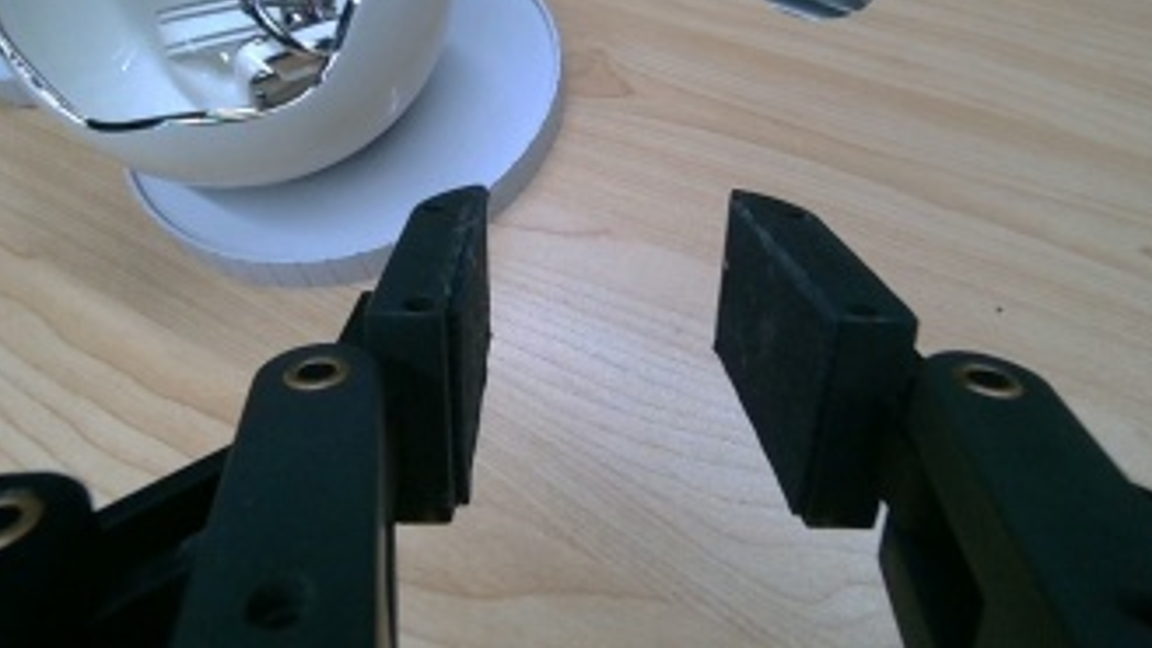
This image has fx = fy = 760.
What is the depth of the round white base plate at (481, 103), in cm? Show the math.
True span ~ 15.0 cm
Edge pixels: (214, 262), (556, 29)
Span in the image = sqrt((556 - 214)**2 + (262 - 29)**2) = 414 px
Distance from the camera = focal length * true span / span in the image = 760 * 15.0 / 414 = 27.5 cm
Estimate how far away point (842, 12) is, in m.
0.327
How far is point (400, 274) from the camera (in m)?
0.082
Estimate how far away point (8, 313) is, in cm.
26.1
